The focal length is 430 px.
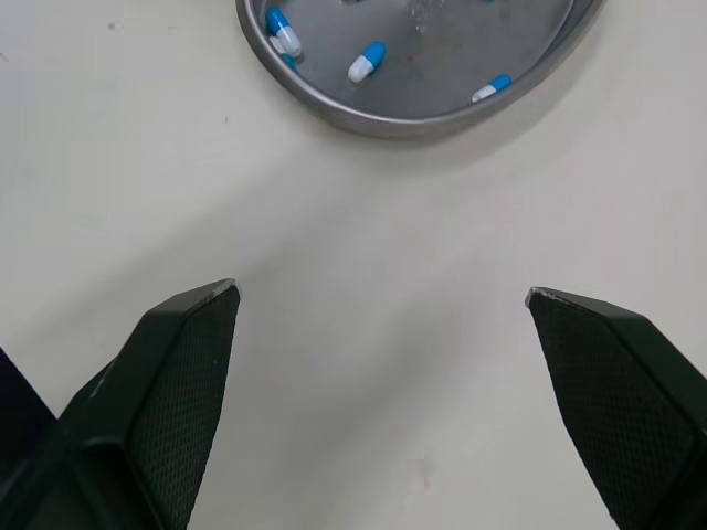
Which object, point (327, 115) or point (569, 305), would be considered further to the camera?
point (327, 115)

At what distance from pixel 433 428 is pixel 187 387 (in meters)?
0.109

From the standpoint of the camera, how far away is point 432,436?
154 mm

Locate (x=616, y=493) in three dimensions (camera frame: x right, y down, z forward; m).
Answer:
(0.043, 0.037, 0.069)

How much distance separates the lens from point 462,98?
7.11 inches

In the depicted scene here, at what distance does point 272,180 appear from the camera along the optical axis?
0.166 m

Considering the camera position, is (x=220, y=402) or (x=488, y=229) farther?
(x=488, y=229)

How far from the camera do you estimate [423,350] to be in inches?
6.25

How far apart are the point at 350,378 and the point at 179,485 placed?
3.68 inches

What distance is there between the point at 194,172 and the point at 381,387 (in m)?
0.107

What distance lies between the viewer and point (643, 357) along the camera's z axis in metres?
0.064

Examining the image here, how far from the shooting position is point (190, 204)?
16.1 cm

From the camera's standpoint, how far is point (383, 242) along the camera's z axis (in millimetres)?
167

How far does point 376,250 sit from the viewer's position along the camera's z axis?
0.166 metres

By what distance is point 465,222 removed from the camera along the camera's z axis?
0.560 feet

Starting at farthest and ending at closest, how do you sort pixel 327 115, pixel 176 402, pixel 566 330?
1. pixel 327 115
2. pixel 566 330
3. pixel 176 402

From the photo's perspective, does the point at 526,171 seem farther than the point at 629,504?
Yes

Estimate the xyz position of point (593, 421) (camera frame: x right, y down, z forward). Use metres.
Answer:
(0.043, 0.027, 0.075)

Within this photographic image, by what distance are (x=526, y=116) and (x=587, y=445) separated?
0.480 ft

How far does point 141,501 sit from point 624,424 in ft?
0.238

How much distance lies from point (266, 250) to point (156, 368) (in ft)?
0.339

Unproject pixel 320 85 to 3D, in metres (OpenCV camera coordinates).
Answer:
(-0.012, -0.073, 0.171)

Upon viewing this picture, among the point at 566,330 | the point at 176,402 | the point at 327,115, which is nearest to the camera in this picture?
the point at 176,402
